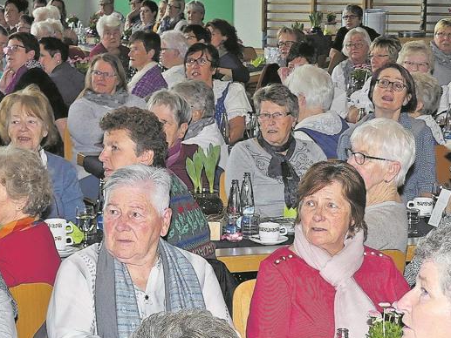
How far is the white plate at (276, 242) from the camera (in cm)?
554.1
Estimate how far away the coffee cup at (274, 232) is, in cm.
554.3
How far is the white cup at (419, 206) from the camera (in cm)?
607.0
